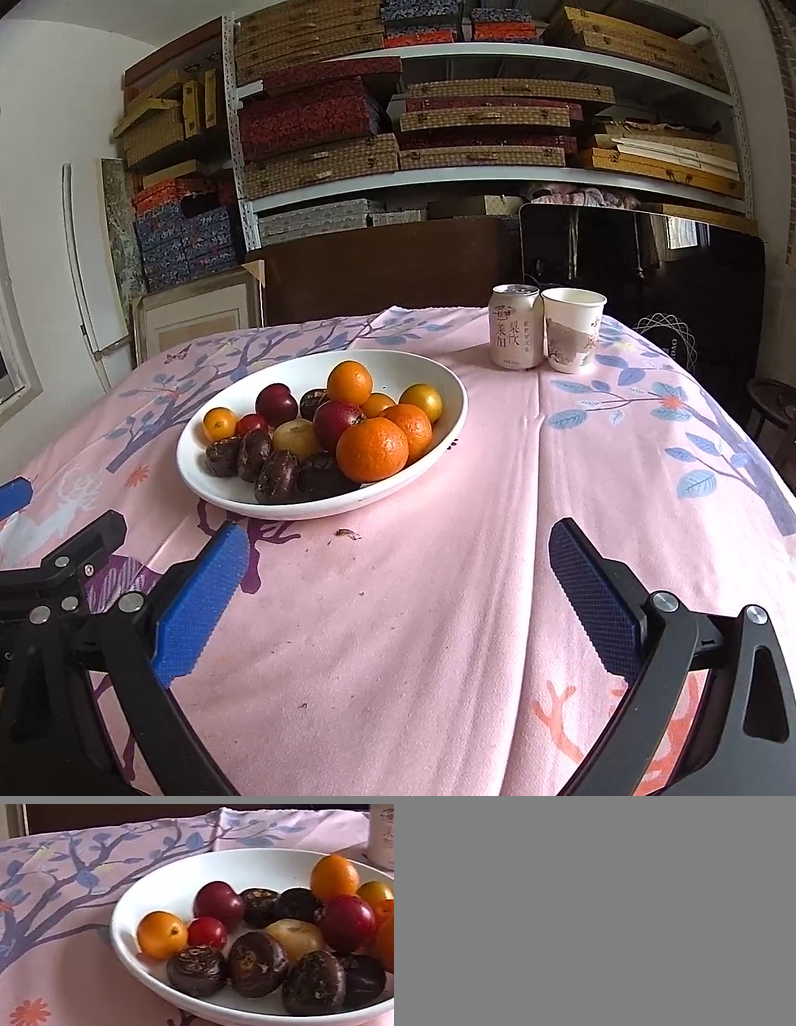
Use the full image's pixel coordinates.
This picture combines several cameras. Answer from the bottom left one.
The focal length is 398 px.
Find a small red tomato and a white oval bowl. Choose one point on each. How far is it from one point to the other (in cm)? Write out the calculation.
Small red tomato: pixel (206, 931), depth ≈ 27.9 cm
White oval bowl: pixel (169, 890), depth ≈ 36.1 cm
Difference in the image plane ≈ 4.6 cm
Depth difference = 36.1 − 27.9 = 8.2 cm
Distance = √(difference in the image plane² + depth difference²) = √(4.6² + 8.2²) = 9.4 cm
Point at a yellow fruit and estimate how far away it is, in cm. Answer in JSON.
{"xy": [294, 934], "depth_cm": 24.8}
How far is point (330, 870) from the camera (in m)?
0.258
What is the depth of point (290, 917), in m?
0.286
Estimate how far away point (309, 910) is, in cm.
27.9
